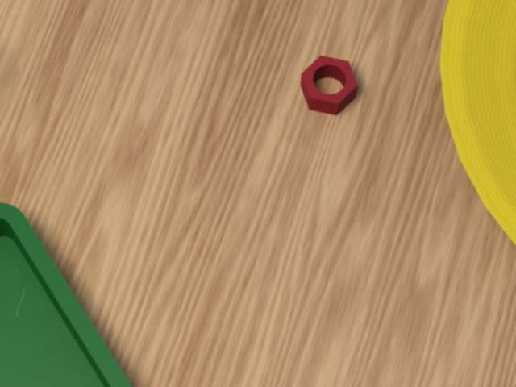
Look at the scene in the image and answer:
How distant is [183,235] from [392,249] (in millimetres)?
78

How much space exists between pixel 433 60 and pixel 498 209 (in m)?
0.079

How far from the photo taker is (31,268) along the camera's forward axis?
2.196ft

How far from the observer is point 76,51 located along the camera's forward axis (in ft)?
2.350

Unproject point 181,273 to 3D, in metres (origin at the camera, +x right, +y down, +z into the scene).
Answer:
(-0.028, 0.030, 0.676)

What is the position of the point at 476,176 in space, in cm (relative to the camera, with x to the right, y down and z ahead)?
(8.1, -0.6, 67.3)

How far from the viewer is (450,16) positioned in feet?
2.304

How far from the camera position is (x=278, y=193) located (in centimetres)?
69.1

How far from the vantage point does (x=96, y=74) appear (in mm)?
712

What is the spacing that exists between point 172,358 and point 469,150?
13.5 cm

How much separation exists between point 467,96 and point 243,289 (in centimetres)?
11.3

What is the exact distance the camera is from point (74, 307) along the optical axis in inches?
25.54

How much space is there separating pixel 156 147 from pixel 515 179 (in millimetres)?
137

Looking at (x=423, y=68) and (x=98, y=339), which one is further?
(x=423, y=68)

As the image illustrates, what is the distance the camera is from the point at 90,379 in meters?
0.654

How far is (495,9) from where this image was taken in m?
0.710

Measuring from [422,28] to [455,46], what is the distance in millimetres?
29

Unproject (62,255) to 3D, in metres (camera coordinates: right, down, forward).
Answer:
(-0.073, 0.023, 0.678)

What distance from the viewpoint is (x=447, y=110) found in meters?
0.685

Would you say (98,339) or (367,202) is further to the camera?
(367,202)
